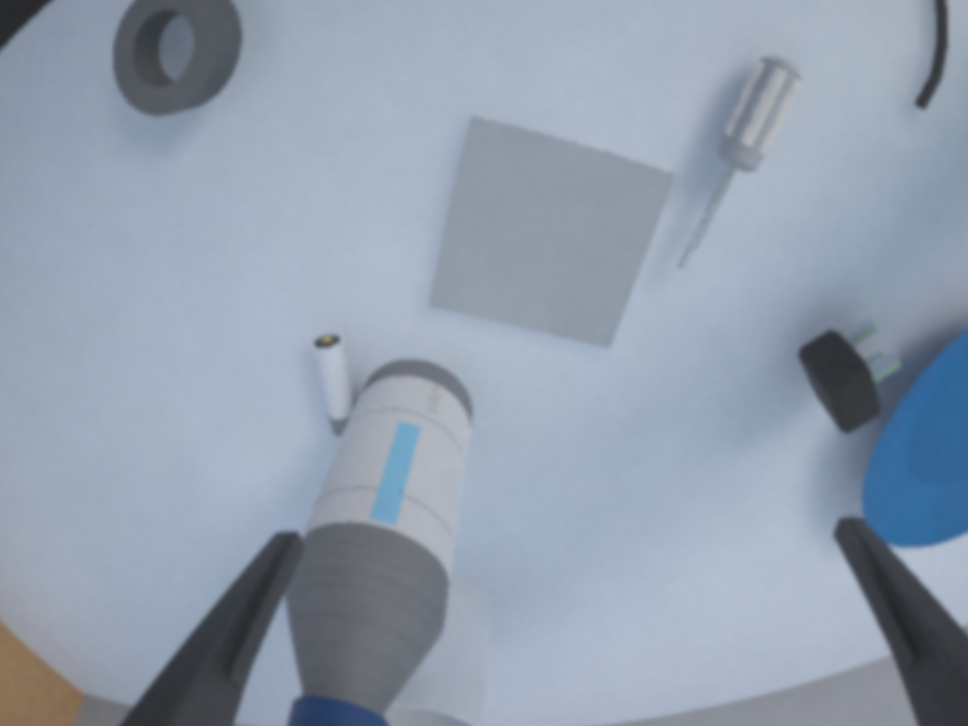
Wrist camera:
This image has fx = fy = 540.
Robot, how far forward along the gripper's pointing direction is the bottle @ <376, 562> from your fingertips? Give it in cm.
4.1 cm.
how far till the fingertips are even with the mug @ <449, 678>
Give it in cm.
9.4 cm along the approach axis.
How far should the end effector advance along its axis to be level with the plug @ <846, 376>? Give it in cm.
12.4 cm in the pointing direction.
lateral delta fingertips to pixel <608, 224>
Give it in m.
0.019 m to the right, approximately.
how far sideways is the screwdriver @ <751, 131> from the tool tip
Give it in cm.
Approximately 6.9 cm to the right.
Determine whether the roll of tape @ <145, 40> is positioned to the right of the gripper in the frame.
No
